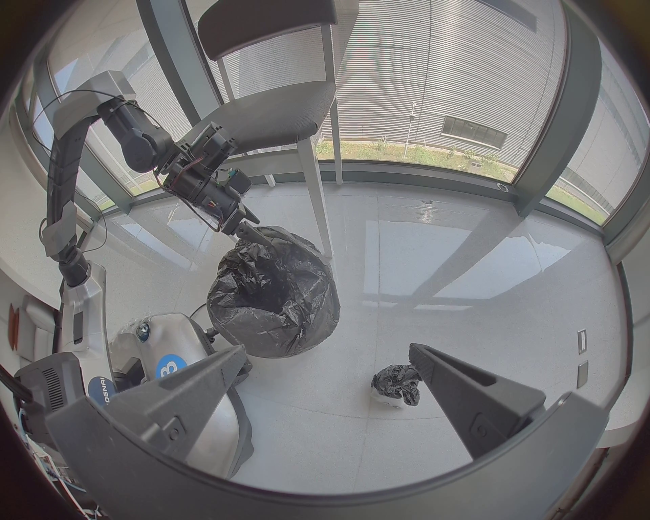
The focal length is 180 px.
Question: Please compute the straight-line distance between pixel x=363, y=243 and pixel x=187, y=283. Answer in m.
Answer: 0.745 m

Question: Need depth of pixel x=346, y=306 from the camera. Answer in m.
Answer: 0.528 m

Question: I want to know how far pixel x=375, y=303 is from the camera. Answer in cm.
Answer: 51.8 cm

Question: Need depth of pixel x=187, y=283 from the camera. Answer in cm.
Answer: 62.7 cm

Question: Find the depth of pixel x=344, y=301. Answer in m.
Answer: 0.537 m

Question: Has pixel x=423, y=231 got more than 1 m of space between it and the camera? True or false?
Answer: false

